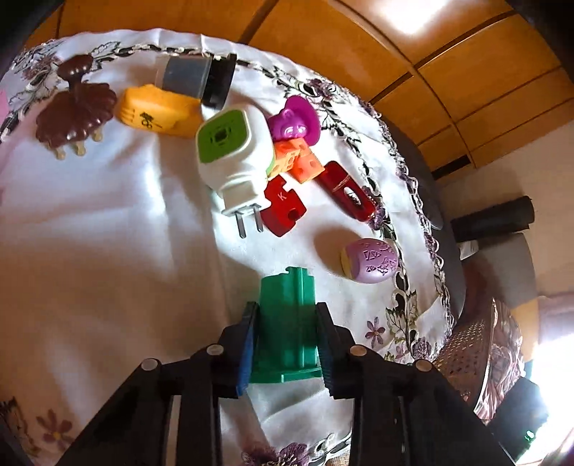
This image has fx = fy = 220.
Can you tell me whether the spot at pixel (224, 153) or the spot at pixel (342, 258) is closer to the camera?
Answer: The spot at pixel (224, 153)
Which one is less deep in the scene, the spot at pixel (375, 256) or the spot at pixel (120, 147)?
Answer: The spot at pixel (120, 147)
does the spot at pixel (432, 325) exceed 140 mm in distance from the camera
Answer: Yep
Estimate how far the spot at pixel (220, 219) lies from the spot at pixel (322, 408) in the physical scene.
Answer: 156 mm
